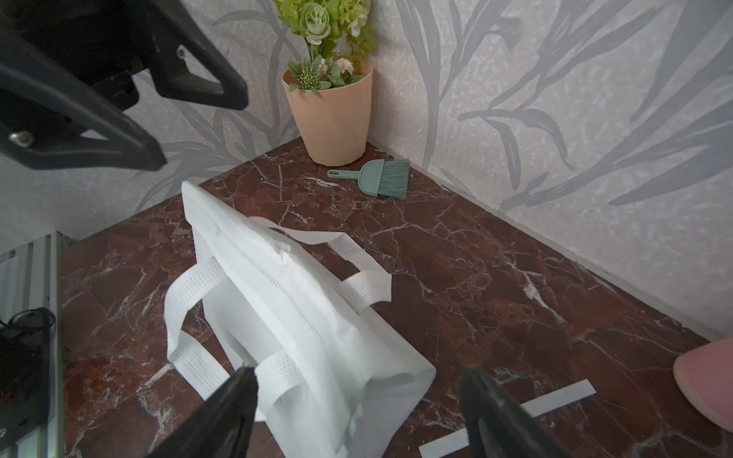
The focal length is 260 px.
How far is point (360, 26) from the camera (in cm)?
51.7
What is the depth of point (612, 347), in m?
0.347
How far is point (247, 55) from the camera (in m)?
0.635
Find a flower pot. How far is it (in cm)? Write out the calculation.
Location: (332, 115)
Opposite edges: (295, 120), (370, 112)
Apparent span = sqrt((370 - 295)^2 + (120 - 112)^2) = 75 px
True span: about 16.9 cm
Depth = focal length * true span / apparent span = 260 * 16.9 / 75 = 58.6 cm
